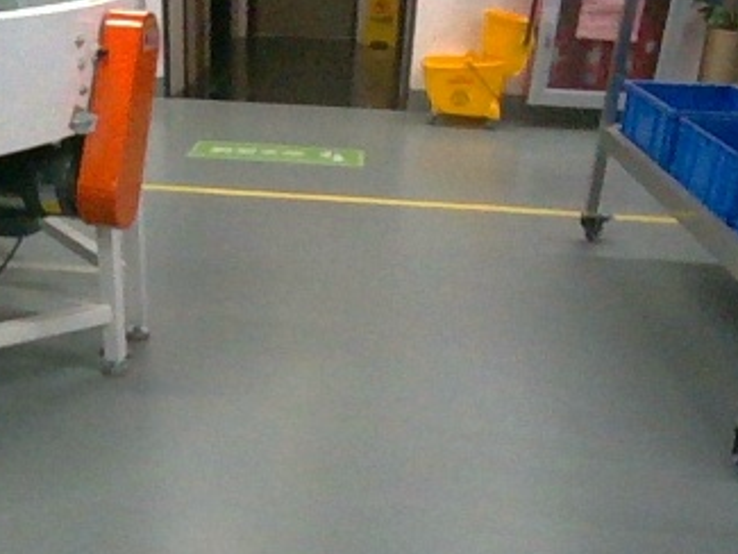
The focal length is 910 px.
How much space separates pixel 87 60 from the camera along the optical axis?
6.034 ft

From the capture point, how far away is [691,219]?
240.6cm

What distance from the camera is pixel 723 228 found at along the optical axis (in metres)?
2.25

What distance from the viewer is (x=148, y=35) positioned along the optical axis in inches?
75.31
